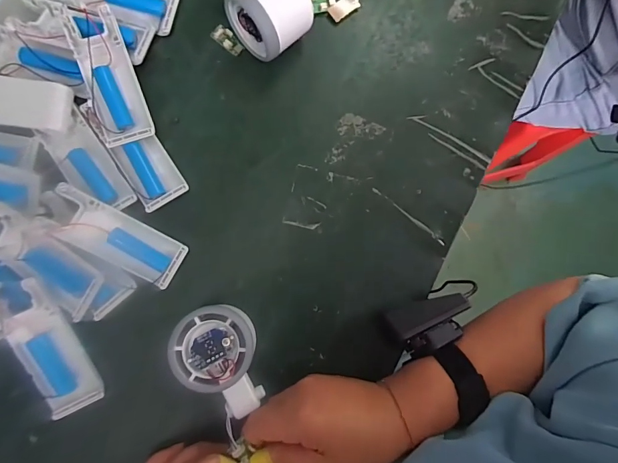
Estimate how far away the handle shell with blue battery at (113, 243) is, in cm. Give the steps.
Edge pixels: (55, 190), (184, 258)
True size ≈ 11.5 cm
Size in pixels = sqrt((184 - 55)^2 + (258 - 190)^2) = 146 px
Focal length ≈ 370 px
Distance = focal length * true size / size in pixels = 370 * 11.5 / 146 = 29.1 cm
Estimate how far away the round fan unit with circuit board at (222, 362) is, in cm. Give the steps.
Edge pixels: (230, 305), (231, 416)
True size ≈ 8.0 cm
Size in pixels = sqrt((231 - 230)^2 + (416 - 305)^2) = 111 px
Distance = focal length * true size / size in pixels = 370 * 8.0 / 111 = 26.7 cm
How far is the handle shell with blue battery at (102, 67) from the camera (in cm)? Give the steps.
Edge pixels: (86, 12), (130, 142)
True size ≈ 10.9 cm
Size in pixels = sqrt((130 - 86)^2 + (142 - 12)^2) = 137 px
Distance = focal length * true size / size in pixels = 370 * 10.9 / 137 = 29.4 cm
